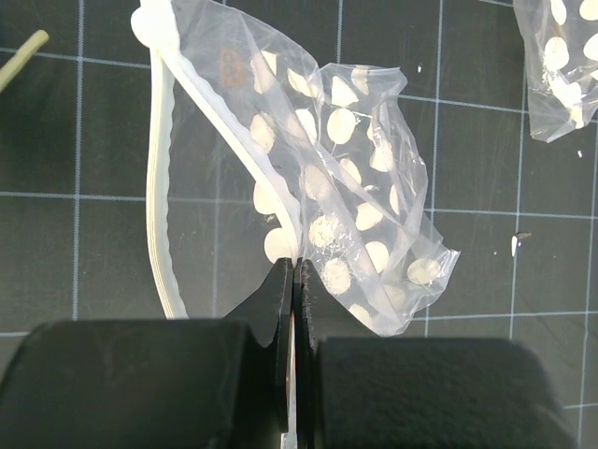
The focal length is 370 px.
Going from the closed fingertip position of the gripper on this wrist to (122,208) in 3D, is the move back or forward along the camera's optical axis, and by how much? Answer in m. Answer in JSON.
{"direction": "forward", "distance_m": 0.146}

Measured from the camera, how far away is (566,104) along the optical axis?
0.34 m

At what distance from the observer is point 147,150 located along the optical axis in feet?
0.98

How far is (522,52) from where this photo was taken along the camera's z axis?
38.3 centimetres

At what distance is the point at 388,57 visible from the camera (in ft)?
1.13

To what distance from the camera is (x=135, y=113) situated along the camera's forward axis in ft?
0.97

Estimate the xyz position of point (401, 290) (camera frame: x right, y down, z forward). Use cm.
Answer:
(9.8, 6.4, 35.4)

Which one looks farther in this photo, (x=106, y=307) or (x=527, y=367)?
(x=106, y=307)

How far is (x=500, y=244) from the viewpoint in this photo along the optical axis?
0.38 meters

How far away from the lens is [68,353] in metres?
0.03

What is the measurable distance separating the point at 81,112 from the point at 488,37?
1.276ft

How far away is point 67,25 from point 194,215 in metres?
0.17

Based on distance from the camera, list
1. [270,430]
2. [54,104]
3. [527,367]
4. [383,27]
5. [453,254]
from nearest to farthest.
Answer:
[527,367], [270,430], [54,104], [383,27], [453,254]

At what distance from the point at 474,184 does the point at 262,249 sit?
8.91 inches

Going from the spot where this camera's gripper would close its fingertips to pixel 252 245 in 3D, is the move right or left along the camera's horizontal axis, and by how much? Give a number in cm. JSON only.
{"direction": "left", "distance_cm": 3.9}

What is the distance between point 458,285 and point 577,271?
0.16 metres

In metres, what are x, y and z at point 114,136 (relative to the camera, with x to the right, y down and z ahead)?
(-0.149, -0.070, 0.292)

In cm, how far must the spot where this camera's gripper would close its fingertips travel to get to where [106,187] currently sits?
21.4

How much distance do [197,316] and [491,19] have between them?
411mm

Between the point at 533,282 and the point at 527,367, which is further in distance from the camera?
the point at 533,282

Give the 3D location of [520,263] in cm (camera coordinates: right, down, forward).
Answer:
(23.8, 4.2, 39.1)

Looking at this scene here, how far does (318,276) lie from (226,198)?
20.7 cm

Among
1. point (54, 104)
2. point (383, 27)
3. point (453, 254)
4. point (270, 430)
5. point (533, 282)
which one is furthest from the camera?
point (533, 282)

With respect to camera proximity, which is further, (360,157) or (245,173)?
(360,157)

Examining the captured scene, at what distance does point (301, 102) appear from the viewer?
32.9 centimetres

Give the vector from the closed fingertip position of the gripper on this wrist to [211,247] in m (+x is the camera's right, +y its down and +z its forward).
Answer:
(-0.073, 0.002, 0.164)

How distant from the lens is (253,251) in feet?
1.06
